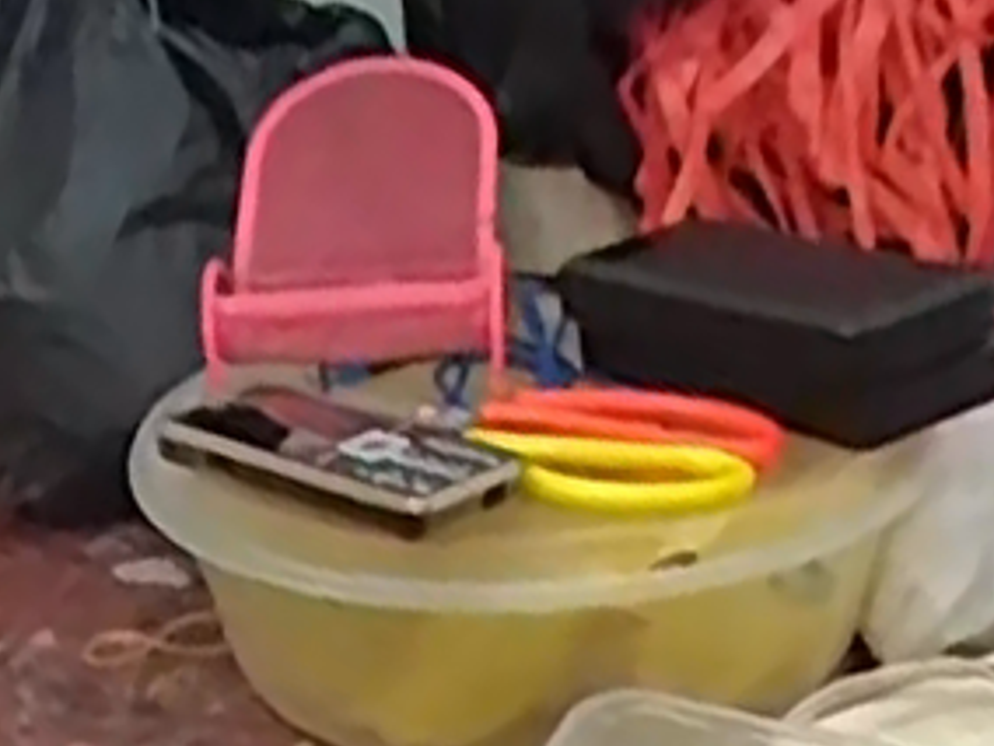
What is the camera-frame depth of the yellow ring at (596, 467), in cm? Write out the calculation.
Opposite edges: (473, 438), (746, 460)
Physical size parallel to the image plane ≈ 9.2 cm
Size in the image = √((746 − 473)² + (460 − 438)²) = 274 px
Focal length ≈ 1990 px
Depth = focal length × physical size / size in the image = 1990 × 9.2 / 274 = 66.8 cm
